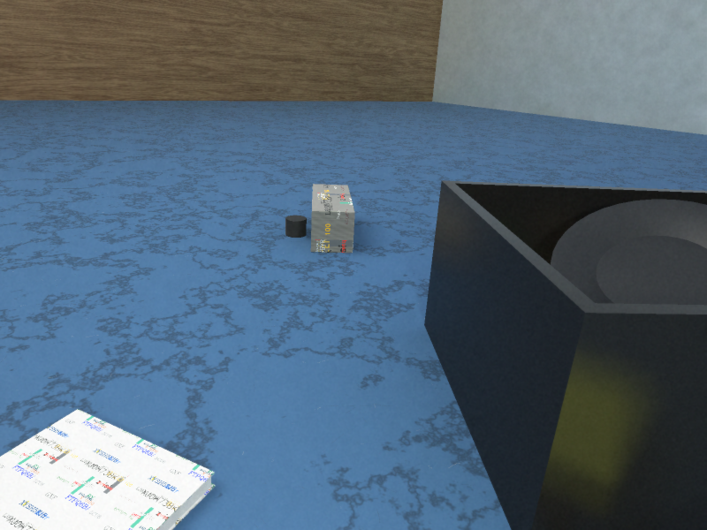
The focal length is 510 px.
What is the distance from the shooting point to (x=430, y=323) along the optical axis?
21.99 inches

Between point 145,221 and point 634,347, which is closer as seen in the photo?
point 634,347

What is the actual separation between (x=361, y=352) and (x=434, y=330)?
0.082 meters

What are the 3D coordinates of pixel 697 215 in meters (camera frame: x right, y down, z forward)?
(0.309, -0.045, 0.455)

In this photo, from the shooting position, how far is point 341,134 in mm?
2125

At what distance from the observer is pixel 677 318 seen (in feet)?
0.836

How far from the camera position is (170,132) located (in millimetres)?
1927

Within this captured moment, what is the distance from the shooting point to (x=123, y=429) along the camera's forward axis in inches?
15.73

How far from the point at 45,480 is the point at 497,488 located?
0.305 meters

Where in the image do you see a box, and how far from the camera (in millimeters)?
(332, 219), 777 millimeters

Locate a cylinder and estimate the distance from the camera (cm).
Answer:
[295, 226], 84.7 cm

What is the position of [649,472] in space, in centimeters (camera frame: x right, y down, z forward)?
(17.1, 12.0, 29.3)

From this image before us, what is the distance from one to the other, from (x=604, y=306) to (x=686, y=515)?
0.159m

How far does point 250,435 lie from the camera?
0.402 metres

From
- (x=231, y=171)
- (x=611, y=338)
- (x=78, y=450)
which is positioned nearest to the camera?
(x=611, y=338)

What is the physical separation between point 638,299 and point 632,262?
43 mm

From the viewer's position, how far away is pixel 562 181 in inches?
56.68

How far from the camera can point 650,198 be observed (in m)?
0.540

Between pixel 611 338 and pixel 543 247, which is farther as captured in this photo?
pixel 543 247
